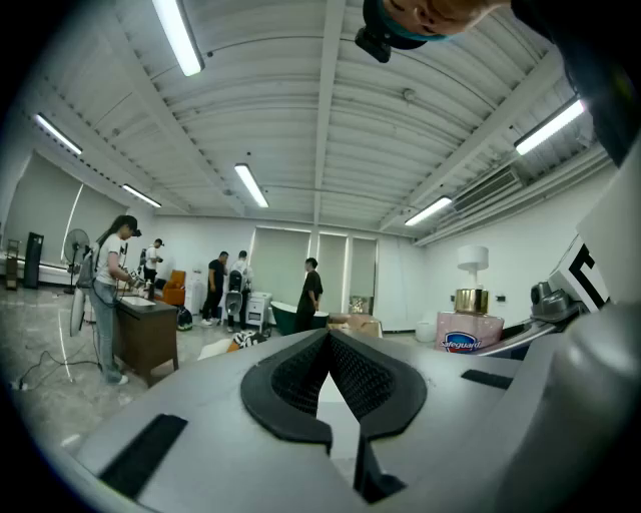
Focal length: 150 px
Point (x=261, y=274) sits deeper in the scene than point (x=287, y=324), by 0.9 m.
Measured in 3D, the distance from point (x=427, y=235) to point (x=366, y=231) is 1.6 m.
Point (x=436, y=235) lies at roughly 3.1 m from the camera.
